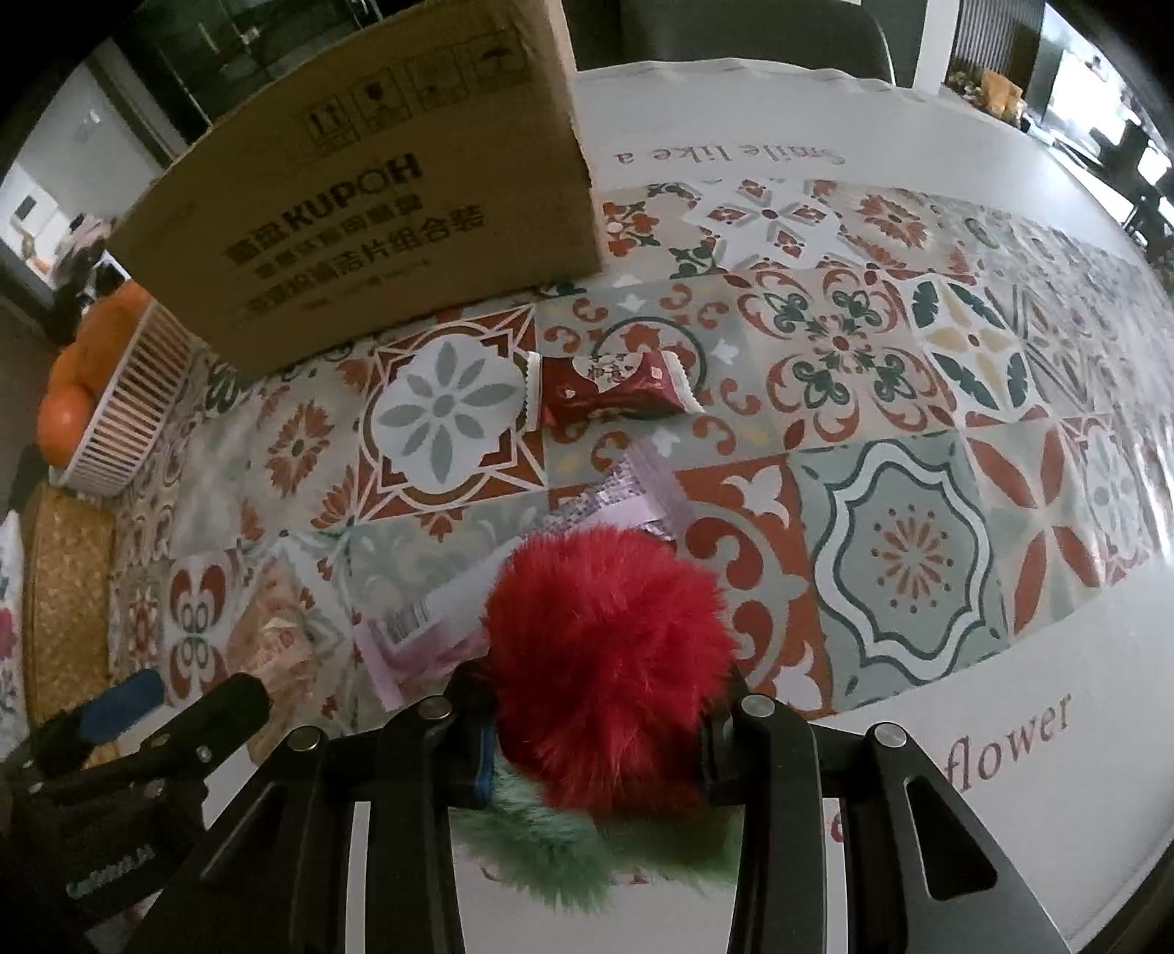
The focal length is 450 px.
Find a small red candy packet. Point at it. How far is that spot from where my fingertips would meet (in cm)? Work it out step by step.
Where the fingertips would meet: at (597, 629), depth ≈ 12.9 cm
Small red candy packet: at (608, 384), depth ≈ 16.3 cm
Ahead = object depth - fingertip depth = 16.3 - 12.9 = 3.4 cm
Right of the fingertips ≈ 0.4 cm
Down from the fingertips ≈ -8.1 cm
Total distance = √(ahead² + right² + down²) = √(3.4² + 0.4² + (-8.1)²) = 8.8 cm
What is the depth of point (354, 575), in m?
0.175
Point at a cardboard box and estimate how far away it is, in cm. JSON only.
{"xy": [381, 191], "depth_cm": 13.1}
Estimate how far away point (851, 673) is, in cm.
13.5
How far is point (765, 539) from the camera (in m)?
0.154
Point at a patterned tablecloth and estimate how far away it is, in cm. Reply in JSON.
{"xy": [916, 529], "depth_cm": 14.5}
